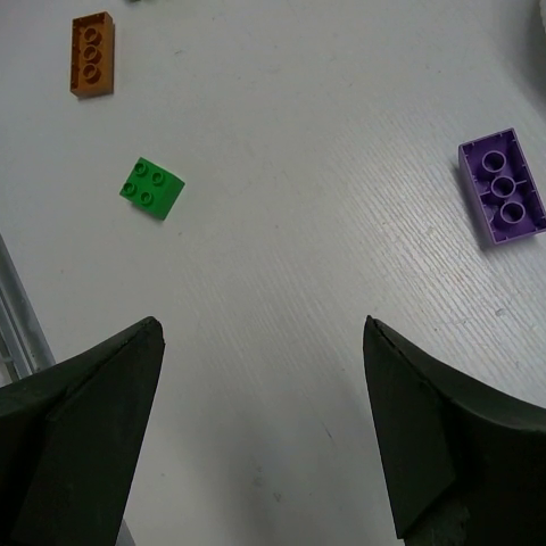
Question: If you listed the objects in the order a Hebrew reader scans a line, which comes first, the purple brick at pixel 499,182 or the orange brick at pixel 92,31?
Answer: The purple brick

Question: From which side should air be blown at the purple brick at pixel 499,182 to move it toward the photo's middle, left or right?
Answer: Right

